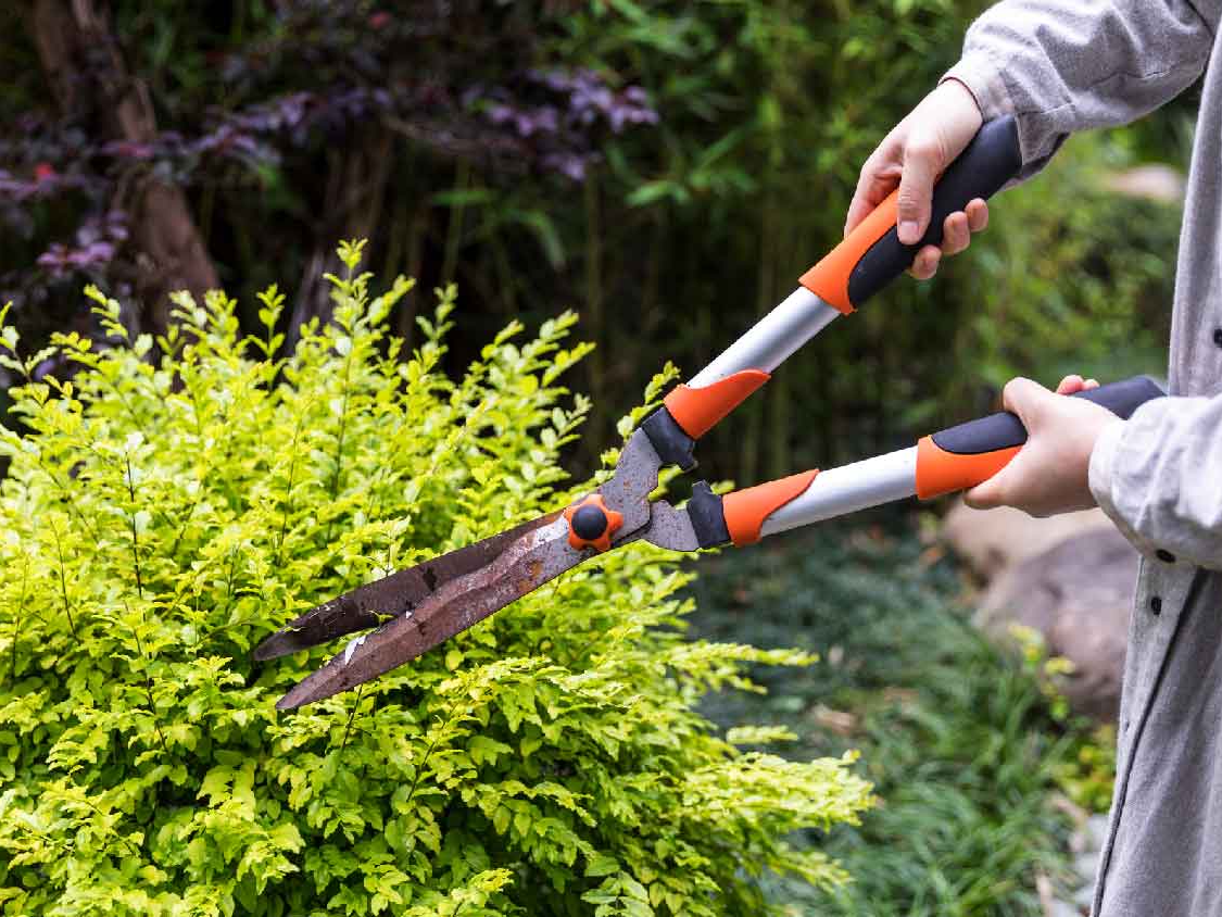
(1) closer one? the black rubber grip seen at [1015, 430] / the grey rock seen at [1073, 611]
Solution: The black rubber grip
(2) closer one? the orange rubber grip seen at [881, 238] / the spot at [496, 12]
Solution: The orange rubber grip seen at [881, 238]
(3) Which of the spot at [903, 476] or the spot at [137, 494] is the shorter distance from the camera?
Solution: The spot at [903, 476]
